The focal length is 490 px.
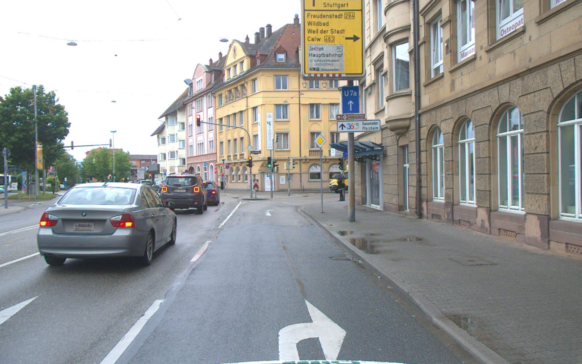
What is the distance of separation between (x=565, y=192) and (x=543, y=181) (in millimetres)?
464

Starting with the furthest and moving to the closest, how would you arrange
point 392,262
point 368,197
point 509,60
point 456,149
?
point 368,197, point 456,149, point 509,60, point 392,262

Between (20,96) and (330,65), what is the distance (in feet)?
134

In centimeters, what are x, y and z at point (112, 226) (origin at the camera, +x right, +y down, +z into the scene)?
(-287, 72, 769)

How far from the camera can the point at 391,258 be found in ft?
31.3

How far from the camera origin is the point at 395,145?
20.2 metres

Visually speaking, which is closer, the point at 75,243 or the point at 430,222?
the point at 75,243

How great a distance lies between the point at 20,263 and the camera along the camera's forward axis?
883 cm

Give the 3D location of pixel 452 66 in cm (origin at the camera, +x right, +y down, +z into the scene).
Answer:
(451, -309, 1412)

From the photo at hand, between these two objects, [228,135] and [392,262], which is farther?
[228,135]

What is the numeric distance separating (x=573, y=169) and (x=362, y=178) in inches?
690

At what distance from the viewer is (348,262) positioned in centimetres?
961

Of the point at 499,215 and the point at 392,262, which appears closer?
the point at 392,262

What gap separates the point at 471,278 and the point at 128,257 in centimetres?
530

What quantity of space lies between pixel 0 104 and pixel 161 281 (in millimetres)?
49492

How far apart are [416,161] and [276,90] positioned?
41421 mm

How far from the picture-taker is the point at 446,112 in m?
14.5

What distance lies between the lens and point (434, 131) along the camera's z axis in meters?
15.9

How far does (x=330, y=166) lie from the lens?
57.9 metres

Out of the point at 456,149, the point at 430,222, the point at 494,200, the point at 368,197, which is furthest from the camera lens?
the point at 368,197

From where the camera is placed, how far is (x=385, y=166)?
21800 mm

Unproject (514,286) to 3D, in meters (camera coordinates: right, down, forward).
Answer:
(3.06, 1.43, 6.84)

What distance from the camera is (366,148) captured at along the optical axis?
2259 cm
